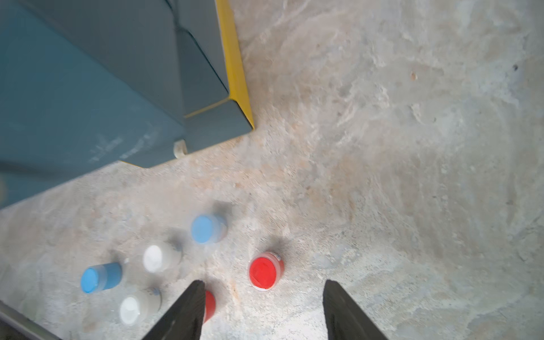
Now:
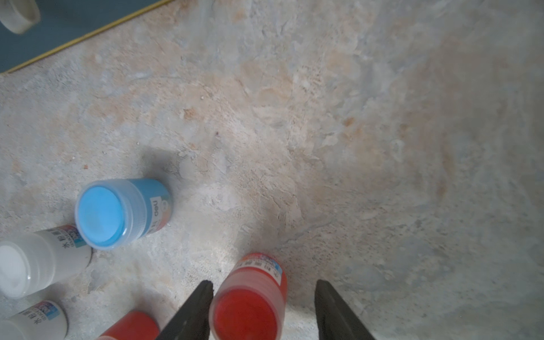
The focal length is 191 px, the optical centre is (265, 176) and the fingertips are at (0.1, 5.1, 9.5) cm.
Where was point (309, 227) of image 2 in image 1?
[294, 237]
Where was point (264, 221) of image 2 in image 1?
[272, 235]
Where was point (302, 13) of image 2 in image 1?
[287, 145]
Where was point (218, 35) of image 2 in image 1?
[251, 152]
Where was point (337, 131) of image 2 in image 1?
[304, 192]
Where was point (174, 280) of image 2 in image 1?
[225, 269]
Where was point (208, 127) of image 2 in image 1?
[246, 191]
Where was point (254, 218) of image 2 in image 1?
[267, 233]
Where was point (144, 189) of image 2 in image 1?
[218, 218]
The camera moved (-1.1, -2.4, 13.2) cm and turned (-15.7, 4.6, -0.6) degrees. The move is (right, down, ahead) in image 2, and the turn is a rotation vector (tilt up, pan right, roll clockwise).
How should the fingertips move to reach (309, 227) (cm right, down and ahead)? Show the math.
In image 1: (294, 237)
Lens distortion: small, but non-square pixels can throw off triangulation
Depth by eye ≈ 11.0 cm
Right of the camera ≈ 2.6 cm
Down from the camera ≈ 2.7 cm
From the fingertips = (right, down, depth) − fingertips = (2.6, 2.7, 11.0) − (0.1, 5.1, 9.5) = (2.5, -2.4, 1.5) cm
Would closing now pinch that exact spot? no
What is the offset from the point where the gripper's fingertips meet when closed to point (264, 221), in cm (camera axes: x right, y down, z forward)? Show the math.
In image 1: (272, 235)
Lens distortion: small, but non-square pixels can throw off triangulation
Depth by eye ≈ 11.4 cm
Right of the camera ≈ 0.0 cm
Down from the camera ≈ 2.5 cm
From the fingertips = (right, down, depth) − fingertips = (0.0, 2.5, 11.4) − (0.1, 5.1, 9.5) = (-0.1, -2.6, 1.9) cm
Would closing now pinch that exact spot? no
